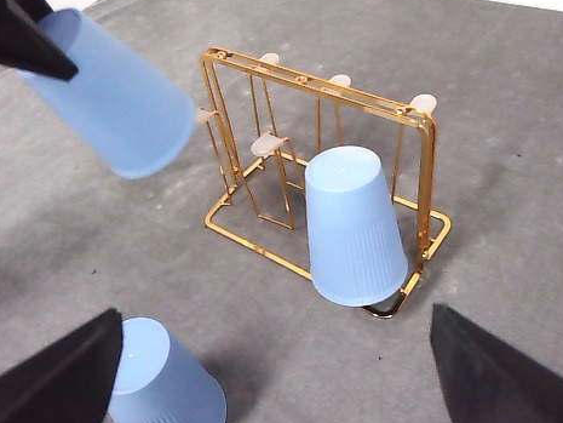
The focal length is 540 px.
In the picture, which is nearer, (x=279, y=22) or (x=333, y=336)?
(x=333, y=336)

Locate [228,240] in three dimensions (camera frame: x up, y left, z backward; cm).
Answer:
(-3.0, 5.5, -56.5)

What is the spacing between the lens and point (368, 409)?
428mm

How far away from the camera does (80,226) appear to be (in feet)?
2.02

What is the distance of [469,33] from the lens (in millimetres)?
729

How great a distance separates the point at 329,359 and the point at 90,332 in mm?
375

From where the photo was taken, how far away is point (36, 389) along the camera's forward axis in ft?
0.29

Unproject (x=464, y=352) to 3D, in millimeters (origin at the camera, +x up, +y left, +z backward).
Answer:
(-26, -34, -104)

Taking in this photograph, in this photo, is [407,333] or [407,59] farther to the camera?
[407,59]

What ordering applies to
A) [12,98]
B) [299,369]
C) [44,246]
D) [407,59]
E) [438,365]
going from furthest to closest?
[12,98], [407,59], [44,246], [299,369], [438,365]

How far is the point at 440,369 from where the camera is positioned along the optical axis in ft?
0.39

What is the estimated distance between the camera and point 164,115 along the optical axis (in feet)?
1.27

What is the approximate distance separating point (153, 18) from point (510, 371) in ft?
3.05

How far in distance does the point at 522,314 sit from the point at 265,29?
565 mm

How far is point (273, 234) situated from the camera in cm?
56.0

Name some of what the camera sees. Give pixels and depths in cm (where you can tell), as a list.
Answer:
- gold wire cupholder [241, 61]
- standing cup [164, 394]: 36.7 cm

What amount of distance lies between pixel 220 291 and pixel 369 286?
163 mm

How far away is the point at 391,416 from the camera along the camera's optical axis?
42.1 cm
